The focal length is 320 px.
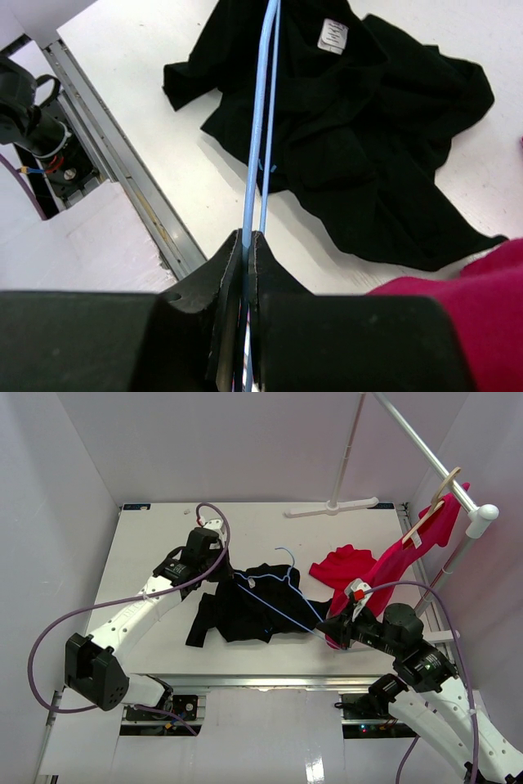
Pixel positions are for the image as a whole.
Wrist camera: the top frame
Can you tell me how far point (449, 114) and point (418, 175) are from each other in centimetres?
7.8

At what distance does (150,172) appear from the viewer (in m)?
0.449

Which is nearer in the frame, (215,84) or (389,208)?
(389,208)

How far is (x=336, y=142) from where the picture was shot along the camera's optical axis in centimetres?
33.2

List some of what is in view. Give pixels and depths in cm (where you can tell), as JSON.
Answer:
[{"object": "small white label", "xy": [331, 34], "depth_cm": 35.3}, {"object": "hanger", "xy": [260, 122]}]

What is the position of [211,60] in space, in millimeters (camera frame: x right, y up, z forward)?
(-64, 182, 414)

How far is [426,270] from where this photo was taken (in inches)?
12.34

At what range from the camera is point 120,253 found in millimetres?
408

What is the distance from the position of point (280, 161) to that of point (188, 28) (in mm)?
349

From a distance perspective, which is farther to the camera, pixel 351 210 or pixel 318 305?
pixel 351 210

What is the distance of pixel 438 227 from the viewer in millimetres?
311

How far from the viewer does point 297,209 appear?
0.375m

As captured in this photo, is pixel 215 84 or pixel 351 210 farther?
pixel 215 84

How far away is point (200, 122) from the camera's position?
461 millimetres

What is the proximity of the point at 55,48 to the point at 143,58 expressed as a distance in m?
0.243

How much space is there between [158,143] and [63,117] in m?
0.200

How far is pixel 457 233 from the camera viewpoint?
305mm

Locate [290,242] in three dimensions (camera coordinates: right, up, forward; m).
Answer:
(0.033, -0.048, 0.362)
